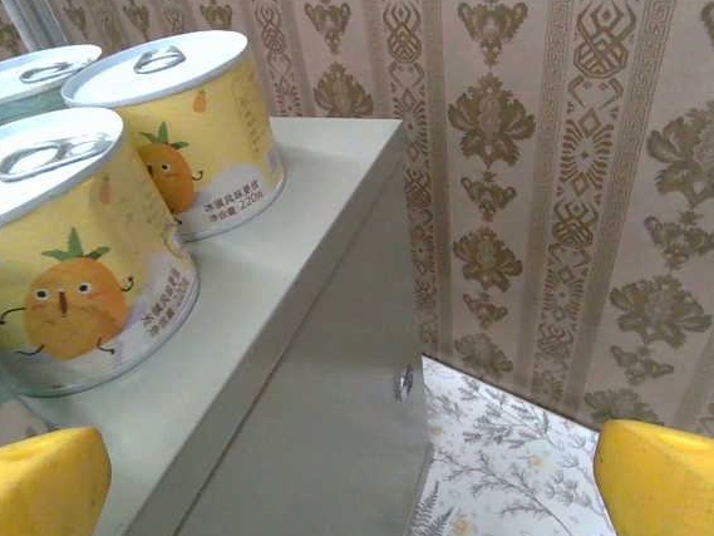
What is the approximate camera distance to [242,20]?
45.6 centimetres

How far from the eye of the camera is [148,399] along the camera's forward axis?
14.4cm

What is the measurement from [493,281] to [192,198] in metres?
0.340

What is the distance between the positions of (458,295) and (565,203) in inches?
6.43

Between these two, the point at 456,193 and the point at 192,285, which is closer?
the point at 192,285

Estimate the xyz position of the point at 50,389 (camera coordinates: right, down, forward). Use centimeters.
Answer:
(-9.4, 3.7, 14.8)

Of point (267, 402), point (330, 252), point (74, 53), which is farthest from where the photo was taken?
point (74, 53)

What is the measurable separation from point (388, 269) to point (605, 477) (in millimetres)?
191

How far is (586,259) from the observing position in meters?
0.391

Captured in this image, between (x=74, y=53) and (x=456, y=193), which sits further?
(x=456, y=193)

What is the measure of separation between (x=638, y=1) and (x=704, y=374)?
0.937 ft

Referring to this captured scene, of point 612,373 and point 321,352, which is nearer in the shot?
point 321,352

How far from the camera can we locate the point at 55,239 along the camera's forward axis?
0.124 m

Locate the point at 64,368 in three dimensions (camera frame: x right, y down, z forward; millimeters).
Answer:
(-87, 30, 143)

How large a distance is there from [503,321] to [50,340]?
0.426 m

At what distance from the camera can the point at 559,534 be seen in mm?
417

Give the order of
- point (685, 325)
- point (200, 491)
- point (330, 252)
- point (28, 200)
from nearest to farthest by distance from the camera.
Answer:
point (28, 200)
point (200, 491)
point (330, 252)
point (685, 325)

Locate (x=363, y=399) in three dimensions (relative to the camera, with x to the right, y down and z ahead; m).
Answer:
(0.003, 0.072, 0.270)

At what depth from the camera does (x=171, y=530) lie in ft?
0.425

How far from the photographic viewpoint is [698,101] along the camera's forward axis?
28.3 cm

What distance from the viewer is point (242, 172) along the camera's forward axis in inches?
7.75

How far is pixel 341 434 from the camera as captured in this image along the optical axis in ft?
0.809
